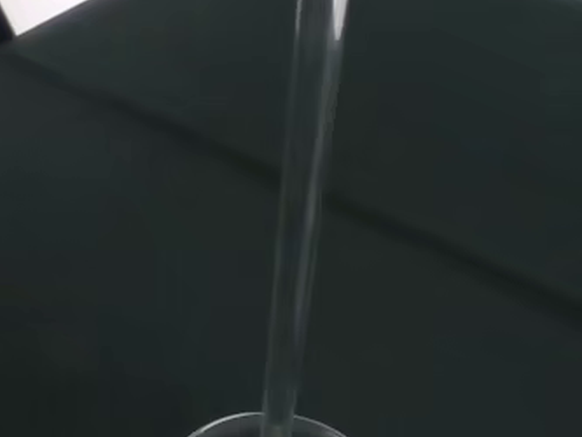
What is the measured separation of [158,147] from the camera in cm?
60.5

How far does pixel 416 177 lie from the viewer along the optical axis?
0.61 metres

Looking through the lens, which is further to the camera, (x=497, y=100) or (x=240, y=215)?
(x=497, y=100)

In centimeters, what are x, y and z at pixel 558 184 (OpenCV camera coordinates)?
(14.9, -1.9, 61.3)

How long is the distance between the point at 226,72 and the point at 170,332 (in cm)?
24.4

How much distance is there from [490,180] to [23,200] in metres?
0.26

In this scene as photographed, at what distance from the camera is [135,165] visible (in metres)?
0.59

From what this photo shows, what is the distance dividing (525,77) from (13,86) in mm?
327

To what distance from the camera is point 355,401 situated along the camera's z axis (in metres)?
0.46

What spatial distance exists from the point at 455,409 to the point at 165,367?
0.13 meters

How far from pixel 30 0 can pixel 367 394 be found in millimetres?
2173

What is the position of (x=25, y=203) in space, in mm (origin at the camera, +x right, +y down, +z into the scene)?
(-139, -8, 551)

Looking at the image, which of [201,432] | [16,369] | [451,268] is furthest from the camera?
[451,268]

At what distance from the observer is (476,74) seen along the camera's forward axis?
0.71 m

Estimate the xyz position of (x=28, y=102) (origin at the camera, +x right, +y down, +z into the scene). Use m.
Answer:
(-0.156, -0.070, 0.629)

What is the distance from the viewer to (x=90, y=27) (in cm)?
71.1

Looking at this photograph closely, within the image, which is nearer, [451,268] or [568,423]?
[568,423]

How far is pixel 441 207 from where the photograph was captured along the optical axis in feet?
1.92

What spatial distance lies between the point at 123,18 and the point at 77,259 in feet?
0.85

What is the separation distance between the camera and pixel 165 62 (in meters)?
0.68

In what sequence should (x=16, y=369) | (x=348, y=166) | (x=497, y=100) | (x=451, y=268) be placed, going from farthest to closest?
(x=497, y=100) → (x=348, y=166) → (x=451, y=268) → (x=16, y=369)

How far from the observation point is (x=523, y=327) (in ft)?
1.69

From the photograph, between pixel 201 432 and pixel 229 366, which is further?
pixel 229 366
